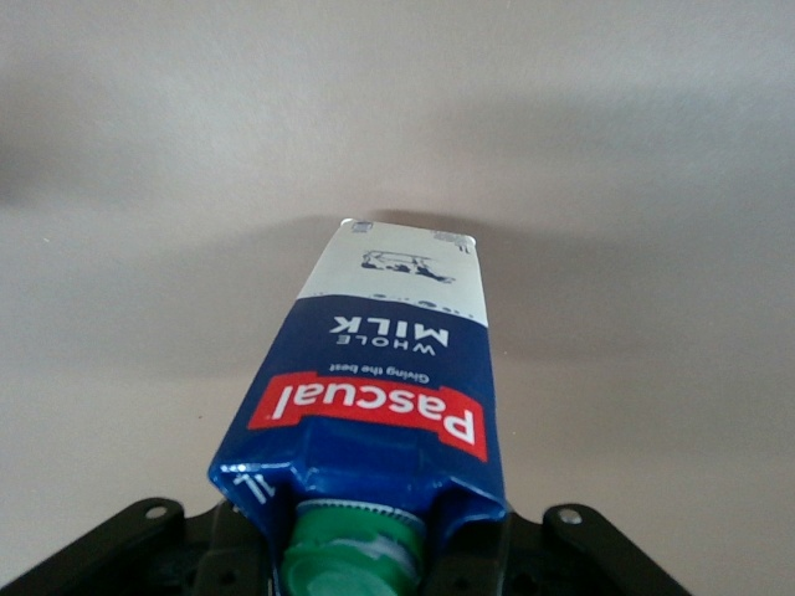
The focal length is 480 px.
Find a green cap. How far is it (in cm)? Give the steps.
Position in the image: (352, 546)
Endpoints: (288, 547), (421, 547)
Size in pixels = 421 - 288 = 133 px
Actual size ~ 3.0 cm
Depth = focal length * actual size / size in pixels = 480 * 3.0 / 133 = 10.8 cm
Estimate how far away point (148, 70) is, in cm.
28.1
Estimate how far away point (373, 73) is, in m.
0.28
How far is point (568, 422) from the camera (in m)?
0.36
